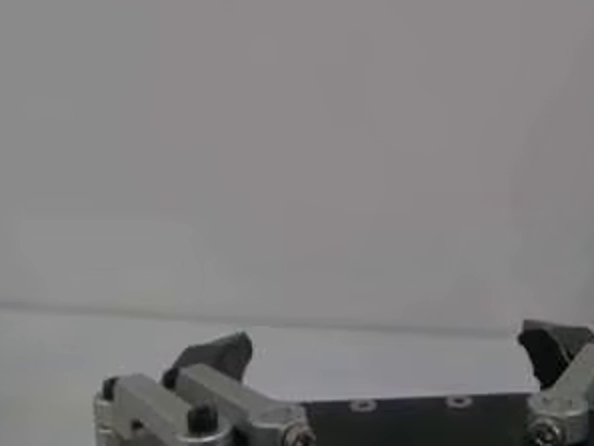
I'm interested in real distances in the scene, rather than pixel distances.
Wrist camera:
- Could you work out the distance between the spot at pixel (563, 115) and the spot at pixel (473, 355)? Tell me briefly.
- About 22.4 cm apart.
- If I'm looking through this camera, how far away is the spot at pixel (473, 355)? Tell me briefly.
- Estimated at 57.0 cm.
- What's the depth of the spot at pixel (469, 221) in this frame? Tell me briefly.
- About 58.5 cm.
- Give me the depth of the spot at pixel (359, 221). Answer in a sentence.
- The spot at pixel (359, 221) sits about 59.4 cm away.
